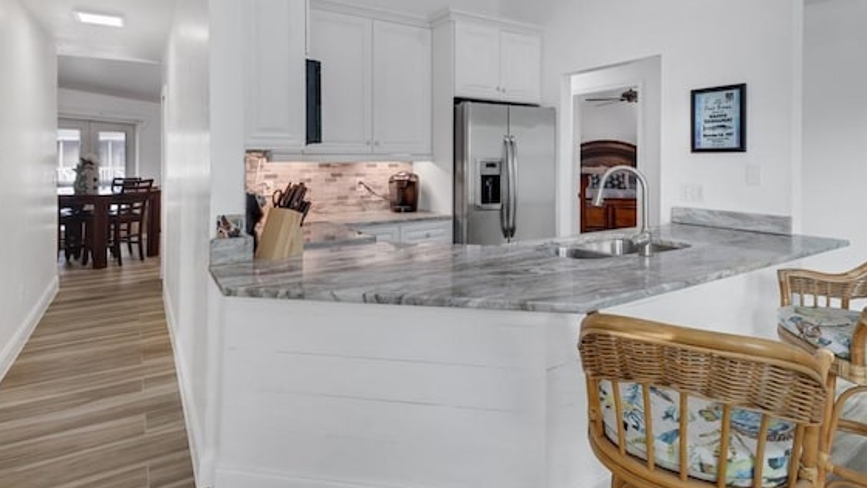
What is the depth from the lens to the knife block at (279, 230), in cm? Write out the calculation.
Edge pixels: (279, 207), (279, 260)
Actual size parallel to the image plane ≈ 22.0 cm
Size in pixels = 260 - 207 = 53 px
Focal length ≈ 540 px
Distance from the camera = focal length · actual size / size in pixels = 540 · 22.0 / 53 = 224.2 cm
